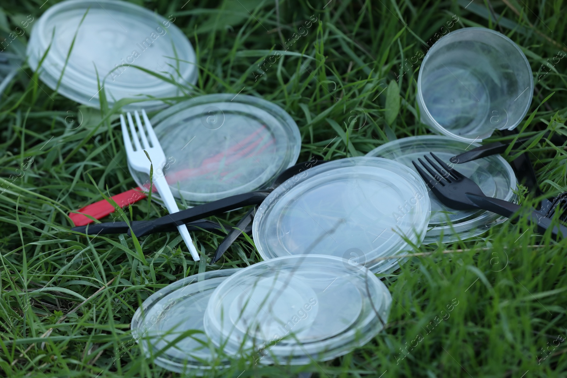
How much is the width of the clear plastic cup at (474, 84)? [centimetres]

Probably around 8.7 cm.

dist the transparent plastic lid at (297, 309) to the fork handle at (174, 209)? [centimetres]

roughly 12.4 cm

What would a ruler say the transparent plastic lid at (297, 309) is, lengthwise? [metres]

I'd put the transparent plastic lid at (297, 309) at 0.109 m.

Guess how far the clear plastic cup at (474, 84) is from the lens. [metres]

It's roughly 0.448 m from the lens.

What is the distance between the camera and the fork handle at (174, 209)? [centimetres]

42.0 cm, roughly.

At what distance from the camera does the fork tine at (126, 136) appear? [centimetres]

Estimated at 46.3 cm.

